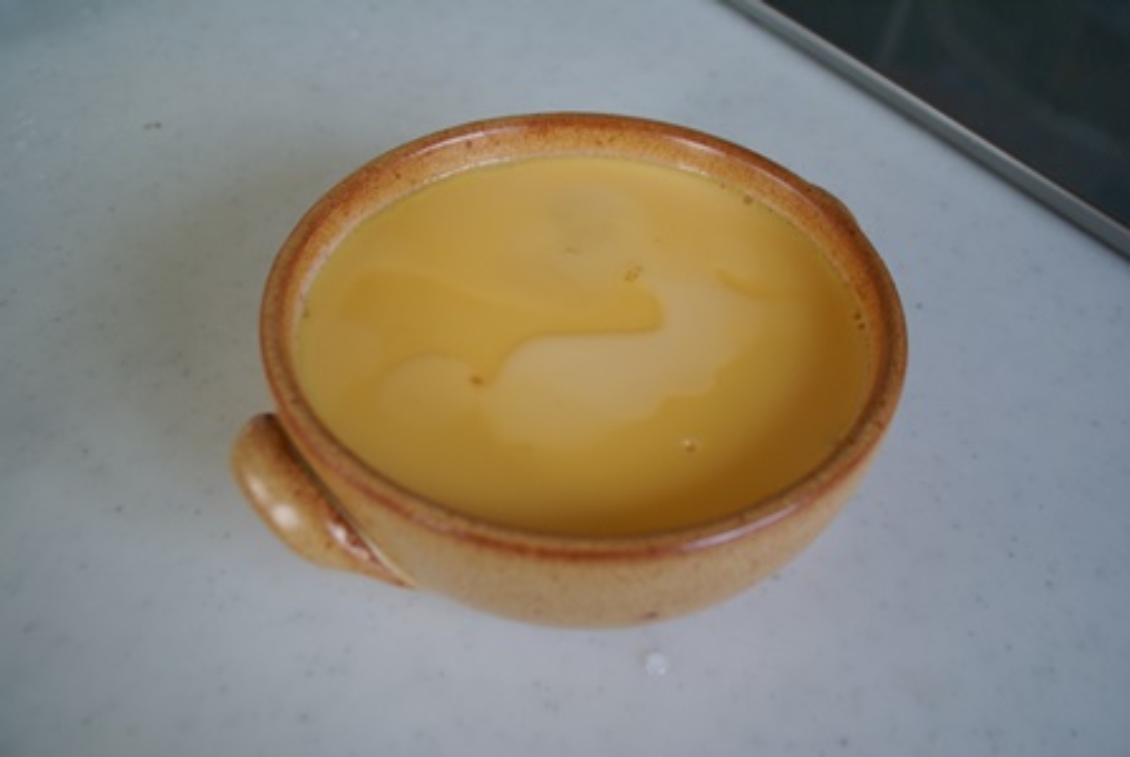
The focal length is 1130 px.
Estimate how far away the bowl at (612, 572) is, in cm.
27.2
